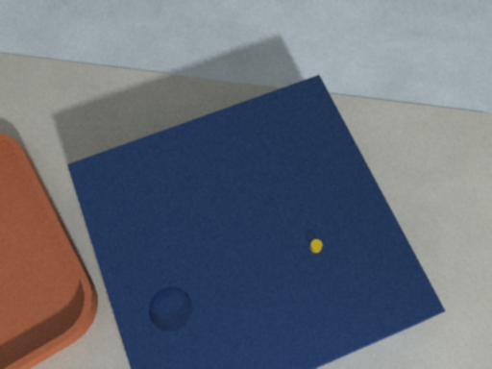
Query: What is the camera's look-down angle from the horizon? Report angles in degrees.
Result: 68
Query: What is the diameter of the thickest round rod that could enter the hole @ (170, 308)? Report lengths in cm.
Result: 3.0
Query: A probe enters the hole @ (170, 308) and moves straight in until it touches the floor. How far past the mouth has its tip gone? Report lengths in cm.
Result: 1.0
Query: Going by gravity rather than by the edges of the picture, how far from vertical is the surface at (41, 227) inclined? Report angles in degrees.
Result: 90
